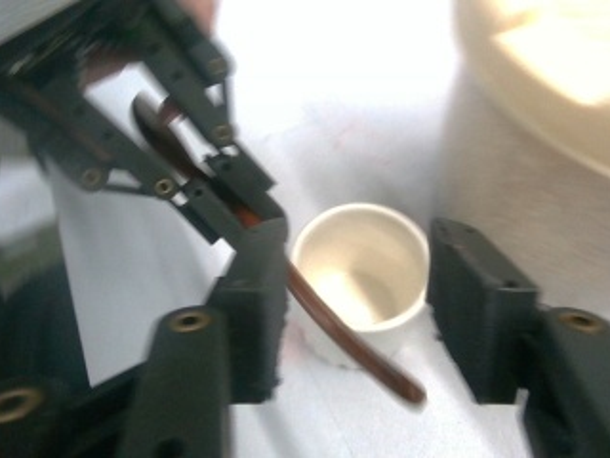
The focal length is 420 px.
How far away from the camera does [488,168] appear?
0.185m

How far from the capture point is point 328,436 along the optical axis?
20.6 cm

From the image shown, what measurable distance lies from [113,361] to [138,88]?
8.75 inches

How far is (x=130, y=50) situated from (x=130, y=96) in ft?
0.754

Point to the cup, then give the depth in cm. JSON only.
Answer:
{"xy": [361, 271], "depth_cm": 23.9}

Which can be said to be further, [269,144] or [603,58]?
[269,144]

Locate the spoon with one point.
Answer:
(338, 329)

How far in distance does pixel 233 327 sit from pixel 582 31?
151mm

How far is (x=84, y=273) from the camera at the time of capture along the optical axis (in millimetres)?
261

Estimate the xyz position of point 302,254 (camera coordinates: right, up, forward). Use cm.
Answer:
(-0.1, -1.2, 18.9)

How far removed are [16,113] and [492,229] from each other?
197 millimetres

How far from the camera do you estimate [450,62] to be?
0.362 meters

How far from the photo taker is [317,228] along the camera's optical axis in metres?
0.192

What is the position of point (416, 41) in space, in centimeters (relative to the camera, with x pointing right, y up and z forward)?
(10.3, 17.4, 37.8)

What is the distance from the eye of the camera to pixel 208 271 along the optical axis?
258 millimetres

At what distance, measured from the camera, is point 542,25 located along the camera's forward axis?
5.39 inches

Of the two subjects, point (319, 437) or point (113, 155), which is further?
point (319, 437)

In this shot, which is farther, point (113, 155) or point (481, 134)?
point (481, 134)

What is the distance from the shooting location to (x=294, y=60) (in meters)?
0.369
